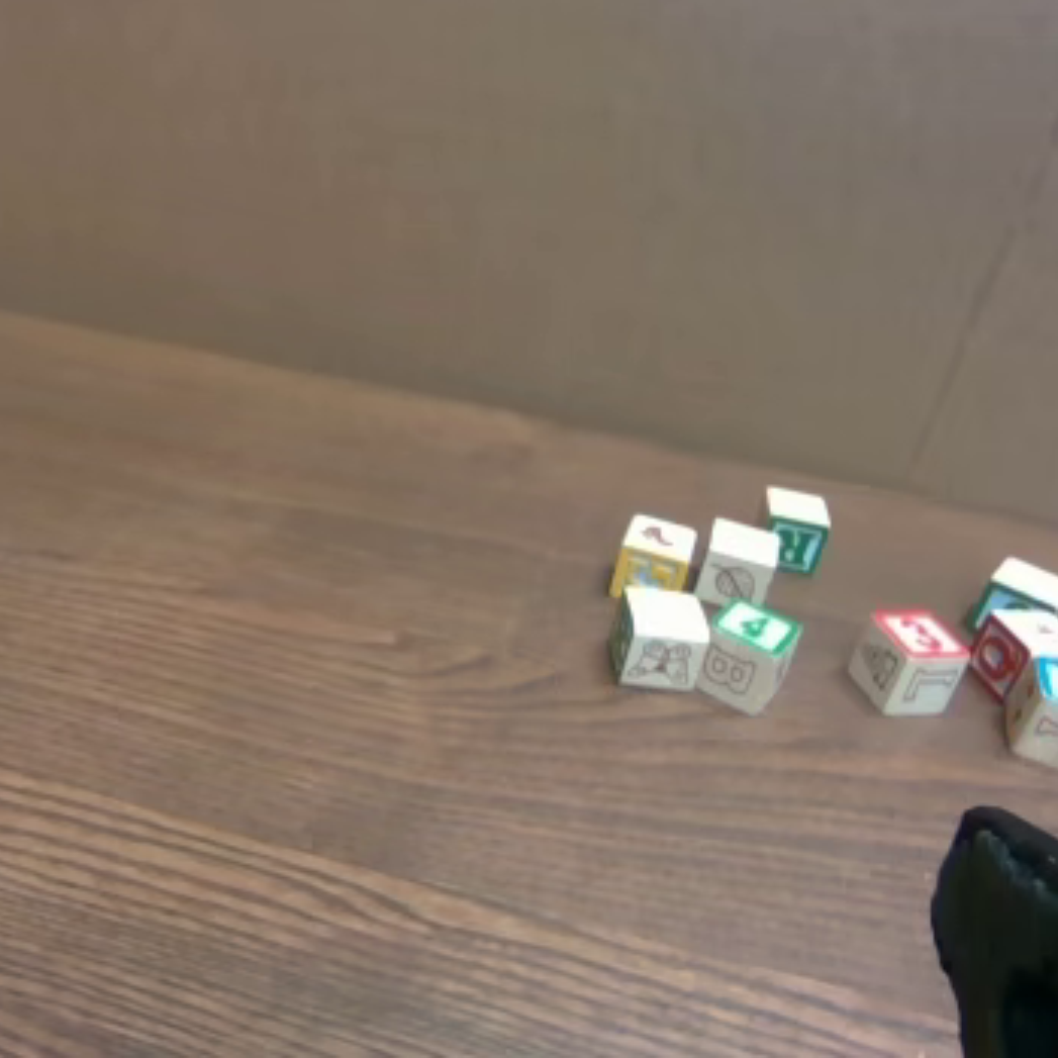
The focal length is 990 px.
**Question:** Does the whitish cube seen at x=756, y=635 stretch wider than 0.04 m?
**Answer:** no

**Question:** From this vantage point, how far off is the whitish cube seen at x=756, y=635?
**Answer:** 38.8 cm

